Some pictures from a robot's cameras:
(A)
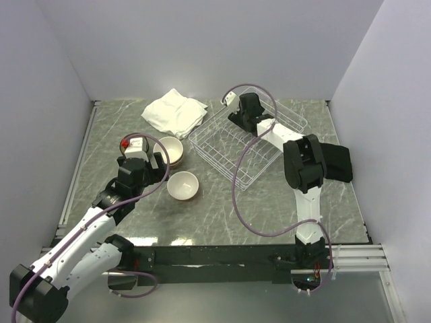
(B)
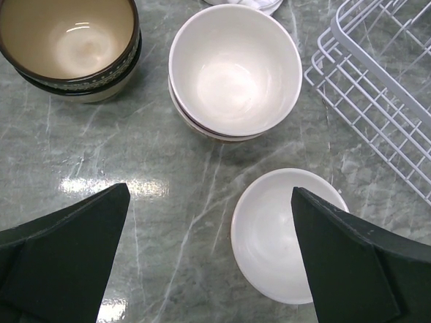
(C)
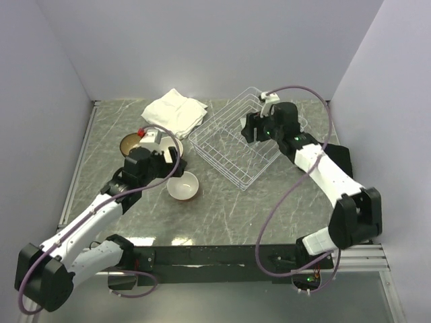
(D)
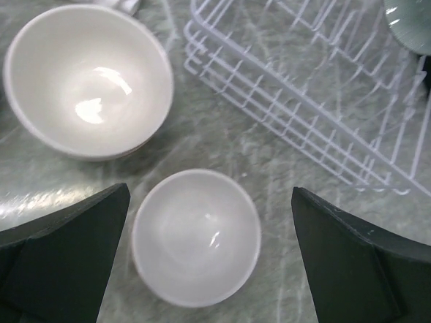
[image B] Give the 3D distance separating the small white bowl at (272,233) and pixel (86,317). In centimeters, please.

approx. 22.1 cm

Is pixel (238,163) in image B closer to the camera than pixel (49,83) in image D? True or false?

false

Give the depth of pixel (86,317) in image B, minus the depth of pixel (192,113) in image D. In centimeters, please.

-22.7 cm

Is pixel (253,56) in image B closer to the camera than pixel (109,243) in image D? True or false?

false

